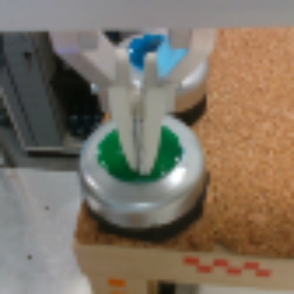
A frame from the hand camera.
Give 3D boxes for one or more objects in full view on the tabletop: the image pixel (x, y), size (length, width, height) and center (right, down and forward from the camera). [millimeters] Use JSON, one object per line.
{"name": "round silver metal container", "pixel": [127, 204], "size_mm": [65, 55, 38], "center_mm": [-2, 19, 201]}

